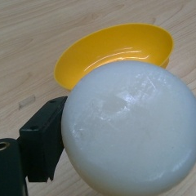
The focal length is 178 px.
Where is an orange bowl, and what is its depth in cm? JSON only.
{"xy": [118, 46], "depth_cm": 20.4}
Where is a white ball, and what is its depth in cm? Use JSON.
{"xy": [133, 129], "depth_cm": 7.1}
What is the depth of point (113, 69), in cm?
8.4
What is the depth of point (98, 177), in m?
0.07
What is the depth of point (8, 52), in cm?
25.1
